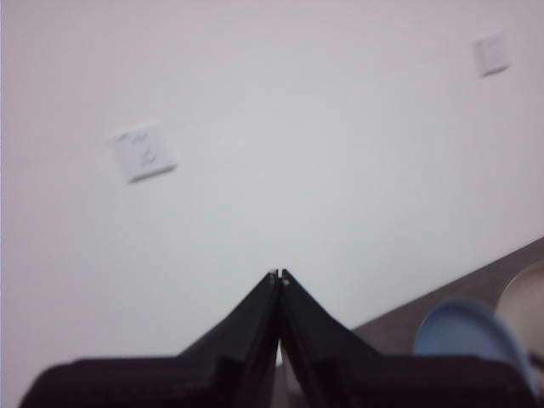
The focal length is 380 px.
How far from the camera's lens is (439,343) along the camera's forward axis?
56.2 centimetres

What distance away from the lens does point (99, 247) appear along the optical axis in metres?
0.745

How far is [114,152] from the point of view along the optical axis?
29.57 inches

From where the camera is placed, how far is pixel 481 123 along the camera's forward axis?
3.111ft

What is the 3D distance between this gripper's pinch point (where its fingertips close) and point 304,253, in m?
0.721

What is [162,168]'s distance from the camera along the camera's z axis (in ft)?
2.549

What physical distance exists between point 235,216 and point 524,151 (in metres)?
0.750

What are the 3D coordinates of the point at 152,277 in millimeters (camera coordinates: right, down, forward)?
(-250, 145, 768)

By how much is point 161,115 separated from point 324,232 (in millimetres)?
421

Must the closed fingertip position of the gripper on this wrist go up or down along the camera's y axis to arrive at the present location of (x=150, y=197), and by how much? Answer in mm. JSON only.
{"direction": "up", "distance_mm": 41}

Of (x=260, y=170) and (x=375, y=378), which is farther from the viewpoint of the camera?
(x=260, y=170)

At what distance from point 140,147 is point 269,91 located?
0.290 metres

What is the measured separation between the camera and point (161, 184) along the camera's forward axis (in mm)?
772

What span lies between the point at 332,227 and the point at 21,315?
0.629m

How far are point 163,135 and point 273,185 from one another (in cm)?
24.5

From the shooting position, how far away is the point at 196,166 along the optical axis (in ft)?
2.584

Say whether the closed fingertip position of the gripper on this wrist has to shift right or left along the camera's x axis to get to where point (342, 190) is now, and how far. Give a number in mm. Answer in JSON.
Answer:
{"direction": "right", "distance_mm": 143}

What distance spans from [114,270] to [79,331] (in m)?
0.127

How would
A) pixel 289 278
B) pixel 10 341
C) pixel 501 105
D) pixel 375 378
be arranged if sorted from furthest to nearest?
1. pixel 501 105
2. pixel 10 341
3. pixel 289 278
4. pixel 375 378

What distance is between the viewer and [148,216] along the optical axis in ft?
2.515

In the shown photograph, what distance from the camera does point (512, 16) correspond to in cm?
97.0

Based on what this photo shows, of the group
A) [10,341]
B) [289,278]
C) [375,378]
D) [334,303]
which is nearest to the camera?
[375,378]

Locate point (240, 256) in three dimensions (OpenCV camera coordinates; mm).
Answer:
(-81, 109, 811)

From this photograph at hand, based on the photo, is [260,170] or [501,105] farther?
[501,105]

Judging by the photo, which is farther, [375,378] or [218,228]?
[218,228]

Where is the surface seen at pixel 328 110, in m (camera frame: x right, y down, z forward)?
(0.110, -0.207, 0.852)

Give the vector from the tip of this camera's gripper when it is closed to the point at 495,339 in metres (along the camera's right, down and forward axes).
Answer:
(0.289, 0.153, 0.384)
